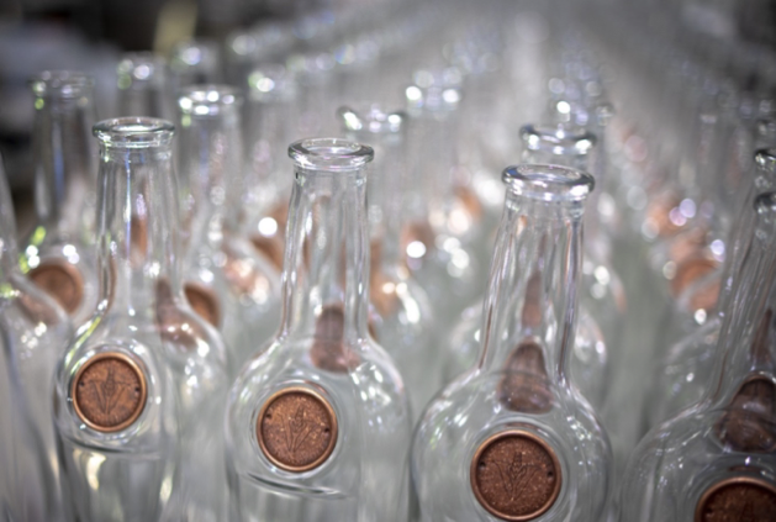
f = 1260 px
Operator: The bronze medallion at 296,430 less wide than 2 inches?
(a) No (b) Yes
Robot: (b) Yes
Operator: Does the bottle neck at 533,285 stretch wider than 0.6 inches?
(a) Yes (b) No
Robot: (a) Yes
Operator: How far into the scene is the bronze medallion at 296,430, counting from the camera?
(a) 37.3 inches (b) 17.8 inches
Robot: (b) 17.8 inches
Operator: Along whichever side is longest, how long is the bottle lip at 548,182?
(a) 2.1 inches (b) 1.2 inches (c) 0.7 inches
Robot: (b) 1.2 inches
